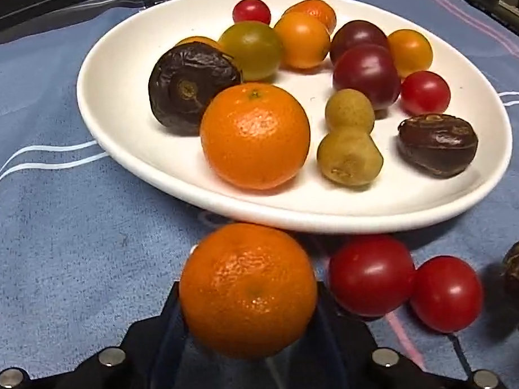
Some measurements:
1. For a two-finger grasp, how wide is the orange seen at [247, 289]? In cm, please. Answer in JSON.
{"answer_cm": 4.1}
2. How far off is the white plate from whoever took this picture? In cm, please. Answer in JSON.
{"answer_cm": 14.8}
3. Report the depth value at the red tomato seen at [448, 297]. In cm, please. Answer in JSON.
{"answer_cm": 10.5}
